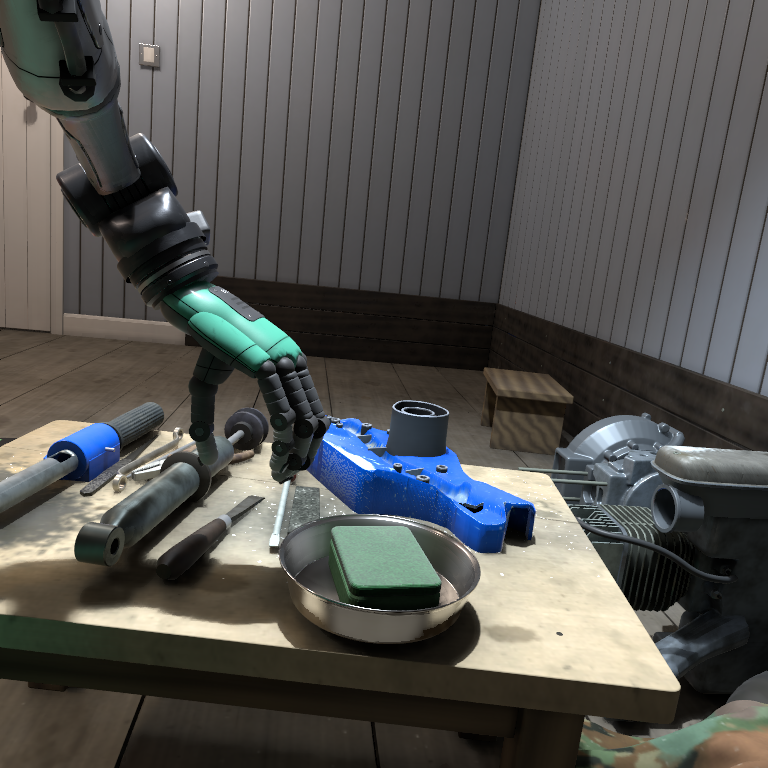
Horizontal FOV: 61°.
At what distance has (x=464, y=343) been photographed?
317.6cm

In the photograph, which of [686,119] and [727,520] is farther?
[686,119]

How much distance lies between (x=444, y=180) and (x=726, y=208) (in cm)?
172.8

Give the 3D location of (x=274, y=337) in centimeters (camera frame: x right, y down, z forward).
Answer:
(-7.9, -3.4, 46.9)

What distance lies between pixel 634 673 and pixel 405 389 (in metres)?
2.190

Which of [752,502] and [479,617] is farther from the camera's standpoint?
[752,502]

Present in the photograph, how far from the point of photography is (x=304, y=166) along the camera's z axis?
9.673 feet

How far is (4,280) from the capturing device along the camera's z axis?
2.926 metres

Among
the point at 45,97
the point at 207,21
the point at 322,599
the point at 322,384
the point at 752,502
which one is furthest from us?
the point at 207,21

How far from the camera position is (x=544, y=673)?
1.422ft

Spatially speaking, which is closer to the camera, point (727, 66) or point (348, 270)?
point (727, 66)

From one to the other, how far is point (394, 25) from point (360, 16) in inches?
6.03

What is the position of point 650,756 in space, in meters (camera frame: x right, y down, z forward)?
(0.292, 0.409, 0.711)

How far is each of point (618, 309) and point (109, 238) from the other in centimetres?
174.0

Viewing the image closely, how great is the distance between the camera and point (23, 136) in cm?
280.7

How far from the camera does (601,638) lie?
48.2 centimetres

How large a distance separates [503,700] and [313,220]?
2775 mm

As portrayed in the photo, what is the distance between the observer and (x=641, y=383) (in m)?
1.733

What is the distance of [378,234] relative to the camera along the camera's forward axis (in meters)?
3.047

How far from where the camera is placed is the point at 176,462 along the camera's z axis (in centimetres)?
62.9

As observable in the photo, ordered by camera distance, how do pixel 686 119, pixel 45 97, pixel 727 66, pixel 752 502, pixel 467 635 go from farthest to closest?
pixel 686 119 > pixel 727 66 > pixel 752 502 > pixel 467 635 > pixel 45 97

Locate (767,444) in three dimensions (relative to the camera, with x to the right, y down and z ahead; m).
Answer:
(0.738, 0.116, 1.248)

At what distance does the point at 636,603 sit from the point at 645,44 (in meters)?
1.713
